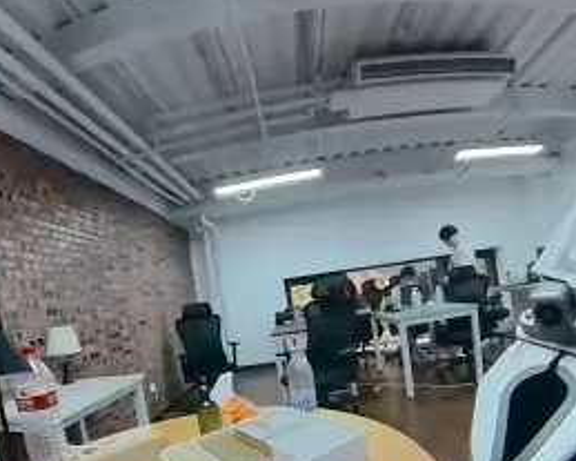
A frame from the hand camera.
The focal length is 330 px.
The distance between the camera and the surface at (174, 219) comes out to 440 cm.
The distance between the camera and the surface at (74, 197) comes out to 240 cm.
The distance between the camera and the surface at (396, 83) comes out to 268 cm.
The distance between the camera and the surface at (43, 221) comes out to 195 cm.
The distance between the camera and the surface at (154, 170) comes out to 323 cm.
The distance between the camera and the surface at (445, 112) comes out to 331 cm.
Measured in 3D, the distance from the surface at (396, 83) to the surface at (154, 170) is 232 cm.
